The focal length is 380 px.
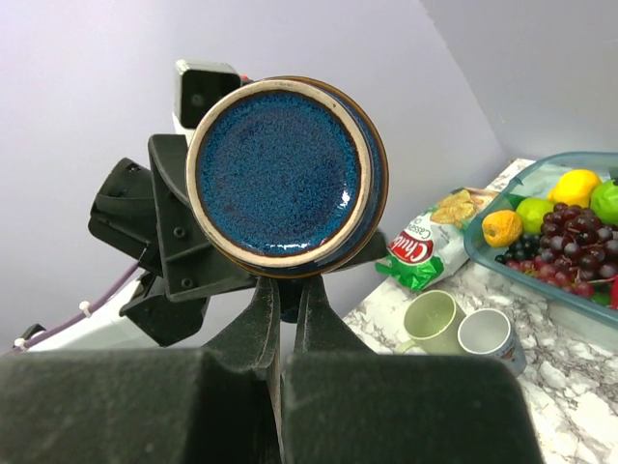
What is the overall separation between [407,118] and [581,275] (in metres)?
0.441

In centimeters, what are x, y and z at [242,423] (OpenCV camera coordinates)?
(-1.0, 2.8, 5.5)

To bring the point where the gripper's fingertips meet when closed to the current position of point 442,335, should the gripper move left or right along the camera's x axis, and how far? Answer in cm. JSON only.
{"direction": "right", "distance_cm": 19.1}

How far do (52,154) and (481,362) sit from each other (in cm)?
74.1

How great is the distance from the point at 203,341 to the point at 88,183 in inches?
15.10

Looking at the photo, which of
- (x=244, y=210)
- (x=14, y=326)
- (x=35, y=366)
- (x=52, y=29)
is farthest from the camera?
(x=14, y=326)

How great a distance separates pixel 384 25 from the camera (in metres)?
0.703

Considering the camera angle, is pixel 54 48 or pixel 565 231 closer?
pixel 565 231

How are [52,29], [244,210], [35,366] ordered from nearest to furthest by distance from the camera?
1. [35,366]
2. [244,210]
3. [52,29]

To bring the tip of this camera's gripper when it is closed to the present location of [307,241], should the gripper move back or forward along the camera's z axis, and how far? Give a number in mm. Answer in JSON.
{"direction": "back", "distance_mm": 41}

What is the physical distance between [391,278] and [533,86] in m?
0.446

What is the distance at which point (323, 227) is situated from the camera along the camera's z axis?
0.108 meters

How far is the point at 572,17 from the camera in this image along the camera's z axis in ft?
1.659

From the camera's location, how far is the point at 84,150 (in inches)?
24.58

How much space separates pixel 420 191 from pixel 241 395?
2.718 ft

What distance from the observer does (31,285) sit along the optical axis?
0.662 m

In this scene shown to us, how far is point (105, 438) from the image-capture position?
2.9 cm

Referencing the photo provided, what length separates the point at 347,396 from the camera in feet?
0.103

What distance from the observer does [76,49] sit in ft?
1.907

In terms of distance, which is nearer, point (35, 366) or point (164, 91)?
point (35, 366)

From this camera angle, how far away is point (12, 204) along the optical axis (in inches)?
24.34

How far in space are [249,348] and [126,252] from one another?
28.2 cm

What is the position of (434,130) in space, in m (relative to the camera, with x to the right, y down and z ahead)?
(0.258, -0.219, 0.796)

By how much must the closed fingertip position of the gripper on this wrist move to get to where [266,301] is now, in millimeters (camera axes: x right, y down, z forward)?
(-7, 0, -38)

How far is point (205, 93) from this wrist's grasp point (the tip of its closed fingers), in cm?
17.1

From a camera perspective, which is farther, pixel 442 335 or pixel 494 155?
pixel 494 155

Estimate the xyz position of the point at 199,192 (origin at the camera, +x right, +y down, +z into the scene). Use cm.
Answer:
(-3.3, -1.2, 11.1)
